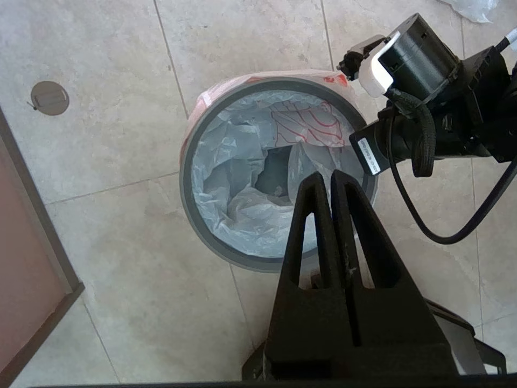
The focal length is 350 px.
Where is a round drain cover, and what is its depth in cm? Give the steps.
Location: (48, 93)
Opposite edges: (49, 81), (49, 115)
Size in the image = 115 - 81 = 34 px
Actual size ≈ 5.9 cm
Depth = focal length * actual size / size in the image = 350 * 5.9 / 34 = 60.7 cm
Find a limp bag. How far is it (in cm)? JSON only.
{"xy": [276, 138], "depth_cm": 54.8}
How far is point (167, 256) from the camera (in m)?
0.733
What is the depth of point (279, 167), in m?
0.620
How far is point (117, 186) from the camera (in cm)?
68.3
